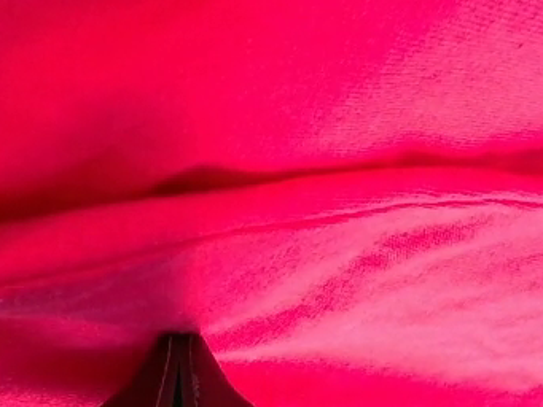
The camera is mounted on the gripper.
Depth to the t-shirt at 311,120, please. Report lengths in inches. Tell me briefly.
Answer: Around 4.7 in.
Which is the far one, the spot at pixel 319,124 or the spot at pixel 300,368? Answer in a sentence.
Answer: The spot at pixel 300,368 is further.
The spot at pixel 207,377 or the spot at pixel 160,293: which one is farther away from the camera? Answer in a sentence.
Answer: The spot at pixel 160,293 is deeper.
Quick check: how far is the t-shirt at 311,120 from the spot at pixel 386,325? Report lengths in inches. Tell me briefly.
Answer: Close to 2.7 in.
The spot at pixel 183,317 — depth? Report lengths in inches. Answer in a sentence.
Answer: That's 5.5 in.
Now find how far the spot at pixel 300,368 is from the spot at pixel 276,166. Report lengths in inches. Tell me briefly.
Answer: Around 2.7 in.
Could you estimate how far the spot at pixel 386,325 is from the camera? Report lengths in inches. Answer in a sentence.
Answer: The spot at pixel 386,325 sits about 6.4 in away.
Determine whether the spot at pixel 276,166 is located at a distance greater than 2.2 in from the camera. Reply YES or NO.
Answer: YES
